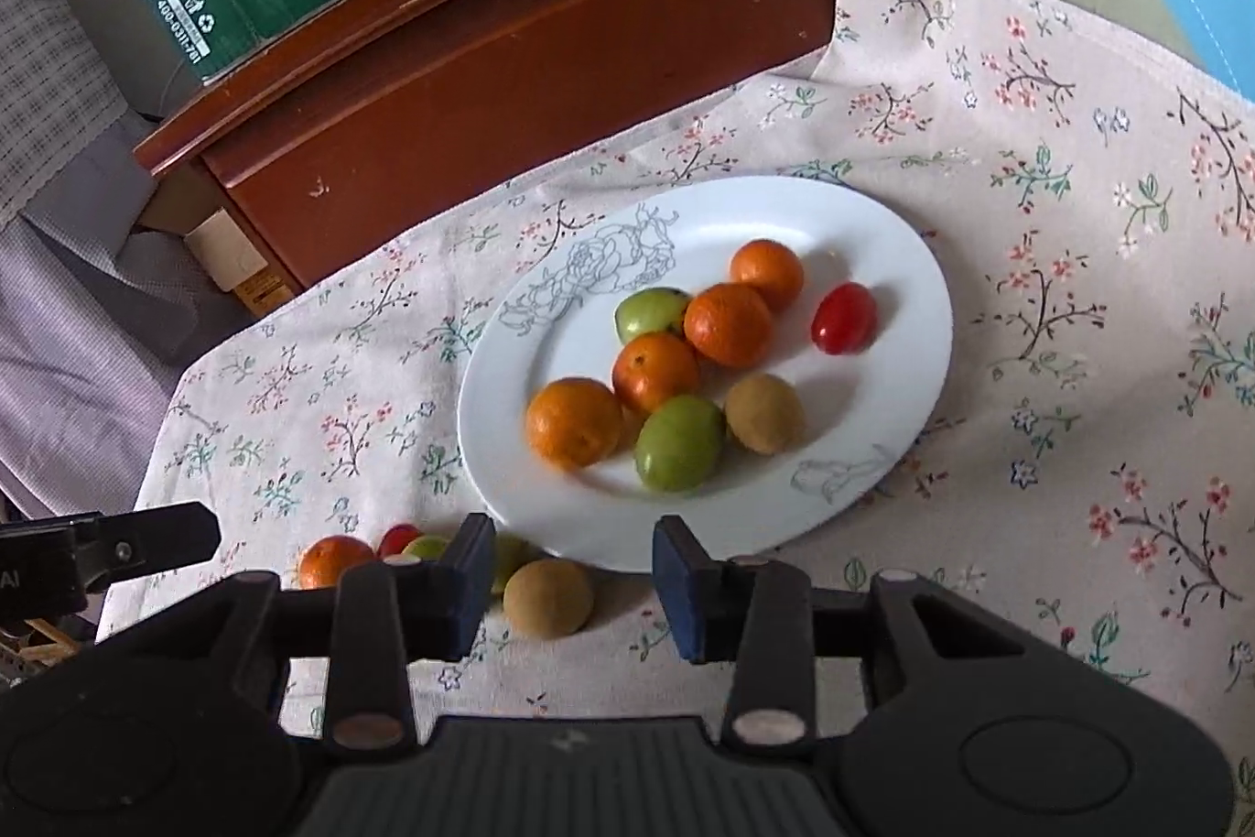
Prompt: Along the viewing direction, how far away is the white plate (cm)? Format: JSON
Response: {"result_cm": 21.4}

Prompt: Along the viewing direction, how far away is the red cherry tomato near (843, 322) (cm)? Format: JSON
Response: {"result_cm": 23.0}

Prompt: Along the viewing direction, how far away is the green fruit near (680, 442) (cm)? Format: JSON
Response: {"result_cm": 21.9}

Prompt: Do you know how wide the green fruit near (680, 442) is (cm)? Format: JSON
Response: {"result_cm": 2.8}

